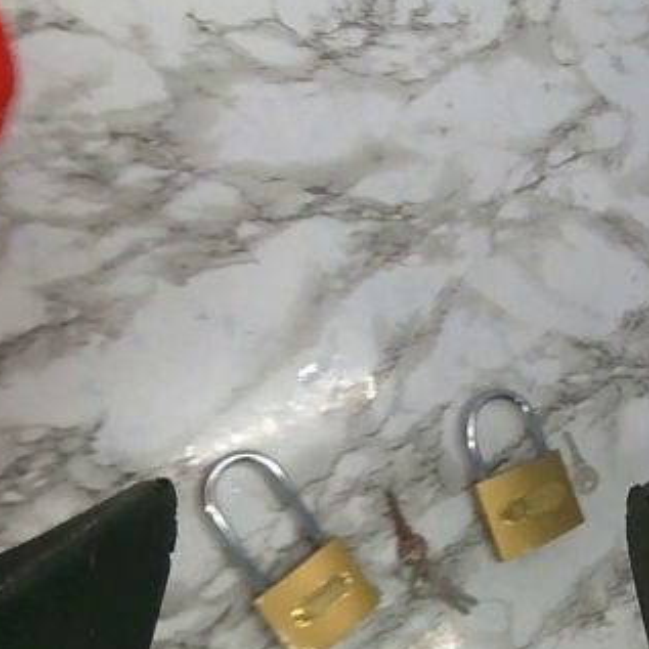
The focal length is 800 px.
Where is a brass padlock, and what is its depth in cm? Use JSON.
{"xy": [326, 596], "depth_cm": 42.7}
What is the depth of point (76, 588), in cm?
10.8
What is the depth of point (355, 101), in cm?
50.8
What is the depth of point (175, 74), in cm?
45.6
